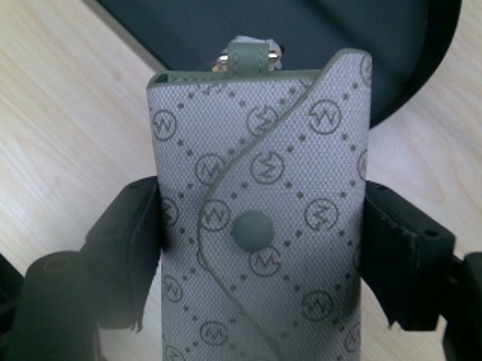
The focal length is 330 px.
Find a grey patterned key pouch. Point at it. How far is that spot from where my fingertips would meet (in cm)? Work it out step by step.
Where the fingertips would meet: at (249, 199), depth: about 11.2 cm
Grey patterned key pouch: at (258, 130), depth: about 8.0 cm
Forward = object depth - fingertip depth = 8.0 - 11.2 = -3.2 cm
Right of the fingertips: about 0.0 cm
Down from the fingertips: about -1.9 cm
Distance = sqrt(forward^2 + right^2 + down^2) = sqrt((-3.2)^2 + 0.0^2 + (-1.9)^2) = 3.7 cm
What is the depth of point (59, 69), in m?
0.22
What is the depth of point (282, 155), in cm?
7.8
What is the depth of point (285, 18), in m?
0.20
